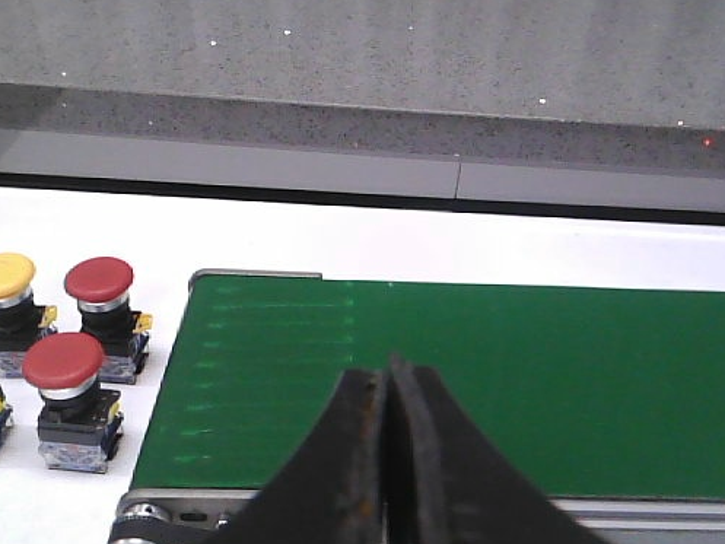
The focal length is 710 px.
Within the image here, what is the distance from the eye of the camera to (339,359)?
0.387 meters

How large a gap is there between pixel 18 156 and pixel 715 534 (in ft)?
1.914

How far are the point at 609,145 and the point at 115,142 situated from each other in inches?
16.07

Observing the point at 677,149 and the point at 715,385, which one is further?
the point at 677,149

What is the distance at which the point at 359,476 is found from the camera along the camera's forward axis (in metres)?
0.082

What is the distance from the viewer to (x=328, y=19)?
72.7 centimetres

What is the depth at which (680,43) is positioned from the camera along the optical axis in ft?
2.330

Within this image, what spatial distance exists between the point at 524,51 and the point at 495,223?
0.182m

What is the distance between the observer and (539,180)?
2.007ft

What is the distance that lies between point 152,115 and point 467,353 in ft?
1.125

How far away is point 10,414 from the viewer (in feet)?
1.378

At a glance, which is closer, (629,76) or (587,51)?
(629,76)

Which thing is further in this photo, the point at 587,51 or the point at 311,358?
the point at 587,51

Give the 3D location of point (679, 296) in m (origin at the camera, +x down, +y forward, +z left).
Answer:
(0.015, 0.438, -0.195)

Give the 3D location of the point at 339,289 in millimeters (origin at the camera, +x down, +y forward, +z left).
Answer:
(11, 432, 14)

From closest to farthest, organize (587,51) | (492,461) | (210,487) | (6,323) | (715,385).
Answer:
1. (492,461)
2. (210,487)
3. (715,385)
4. (6,323)
5. (587,51)

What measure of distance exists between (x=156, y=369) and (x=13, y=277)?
10.3 centimetres

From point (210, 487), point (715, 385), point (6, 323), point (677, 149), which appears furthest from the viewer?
point (677, 149)

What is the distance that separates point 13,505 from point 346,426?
0.358 meters

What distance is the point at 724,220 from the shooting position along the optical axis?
63.2 cm

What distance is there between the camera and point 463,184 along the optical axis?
618 mm

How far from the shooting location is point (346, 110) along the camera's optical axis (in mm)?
570

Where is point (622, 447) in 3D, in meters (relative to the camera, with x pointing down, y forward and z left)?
(0.085, 0.347, -0.126)
